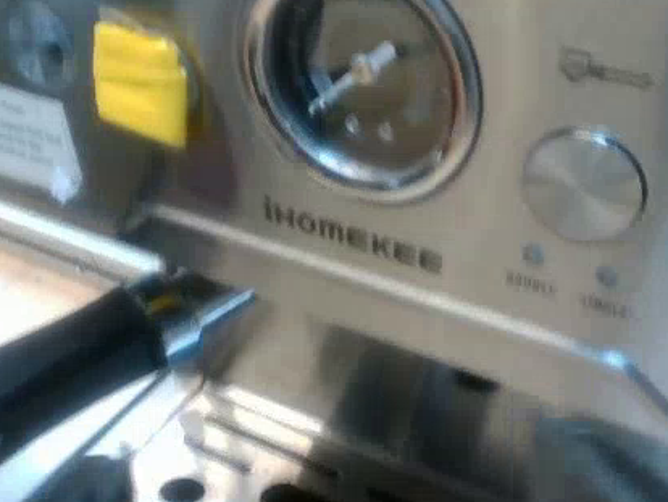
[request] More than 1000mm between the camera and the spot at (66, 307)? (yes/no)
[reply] no
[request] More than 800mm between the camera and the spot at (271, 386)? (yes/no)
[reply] no
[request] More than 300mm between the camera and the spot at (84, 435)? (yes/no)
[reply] yes
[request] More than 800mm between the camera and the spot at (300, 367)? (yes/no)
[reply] no
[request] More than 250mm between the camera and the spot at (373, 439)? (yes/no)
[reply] yes
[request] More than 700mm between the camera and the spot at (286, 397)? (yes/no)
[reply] no
